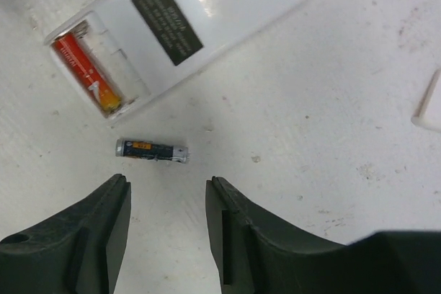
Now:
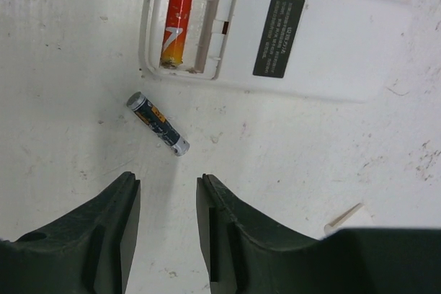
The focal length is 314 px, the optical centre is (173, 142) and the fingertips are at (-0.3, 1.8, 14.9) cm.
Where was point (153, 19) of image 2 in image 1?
[76, 91]
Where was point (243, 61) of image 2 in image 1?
[157, 65]
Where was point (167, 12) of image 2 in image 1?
[77, 80]
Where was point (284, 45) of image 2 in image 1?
[178, 22]
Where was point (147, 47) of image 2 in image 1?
[92, 109]
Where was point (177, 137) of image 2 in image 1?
[170, 151]
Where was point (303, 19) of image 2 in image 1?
out of view
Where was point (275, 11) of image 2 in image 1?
[145, 8]
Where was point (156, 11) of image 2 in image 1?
[72, 85]
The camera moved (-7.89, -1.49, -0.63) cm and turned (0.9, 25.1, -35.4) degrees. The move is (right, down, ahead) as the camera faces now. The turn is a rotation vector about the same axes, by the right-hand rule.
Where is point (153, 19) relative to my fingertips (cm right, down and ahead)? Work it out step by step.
Match in image 1: (76, 91)
Lens distortion: small
Without the rotation = (76, 91) rotated by (-0.9, -25.1, 35.4) degrees = (-35, -21)
Parallax in x = -35 − 153 = -188 px
Pixels from centre = -35 − 173 = -208 px
Depth = (focal length × move right − pixels from centre × move ahead) / parallax = (314 × (-7.89) − (-208) × (-0.63)) / (-188) = (-2477.46 − 131.04) / (-188) = -2608.5 / (-188) = 13.9 cm
Right of the camera = (x − centre x) × depth / focal length = (153 − 173) × 13.9 / 314 = -0.9 cm
Down from the camera = (y − centre y) × depth / focal length = (19 − 142) × 13.9 / 314 = -5.4 cm
From the fingertips = (right, down, depth) − fingertips = (-0.9, -5.4, 13.9) − (-0.3, 1.8, 14.9) = (-0.6, -7.2, -1.0) cm
If I closed now, would that point be between the fingertips? no
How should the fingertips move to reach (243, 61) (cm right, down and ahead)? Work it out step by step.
Match in image 1: (157, 65)
Lens distortion: small
Without the rotation = (157, 65) rotated by (-0.9, -25.1, 35.4) degrees = (70, 25)
Parallax in x = 70 − 243 = -173 px
Pixels from centre = 70 − 173 = -103 px
Depth = (focal length × move right − pixels from centre × move ahead) / parallax = (314 × (-7.89) − (-103) × (-0.63)) / (-173) = (-2477.46 − 64.89) / (-173) = -2542.35 / (-173) = 14.7 cm
Right of the camera = (x − centre x) × depth / focal length = (243 − 173) × 14.7 / 314 = 3.3 cm
Down from the camera = (y − centre y) × depth / focal length = (61 − 142) × 14.7 / 314 = -3.8 cm
From the fingertips = (right, down, depth) − fingertips = (3.3, -3.8, 14.7) − (-0.3, 1.8, 14.9) = (3.6, -5.6, -0.2) cm
If I closed now, would that point be between the fingertips? no
